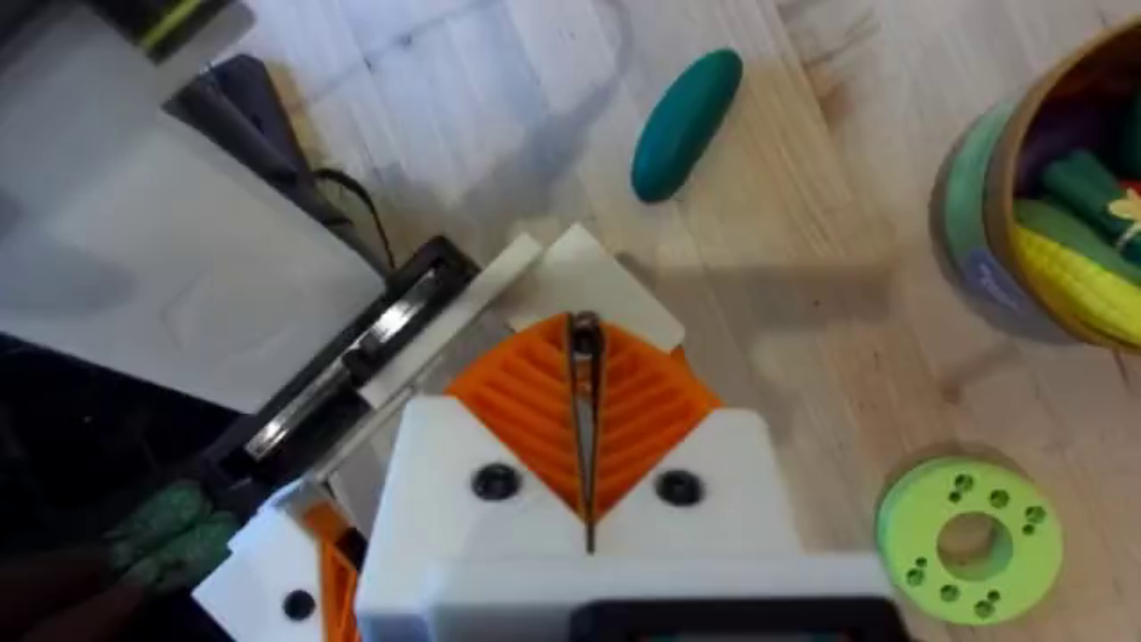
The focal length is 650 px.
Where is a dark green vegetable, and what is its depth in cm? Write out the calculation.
Position in the image: (689, 123)
Opposite edges: (637, 196), (730, 48)
Apparent size = √((730 - 637)² + (196 - 48)²) = 175 px
Real size ≈ 9.1 cm
Distance = focal length · real size / apparent size = 650 · 9.1 / 175 = 33.8 cm
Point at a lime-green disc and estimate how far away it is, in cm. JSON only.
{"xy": [968, 523], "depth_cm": 36.2}
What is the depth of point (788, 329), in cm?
36.9
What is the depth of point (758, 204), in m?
0.366
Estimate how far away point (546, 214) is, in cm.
38.2
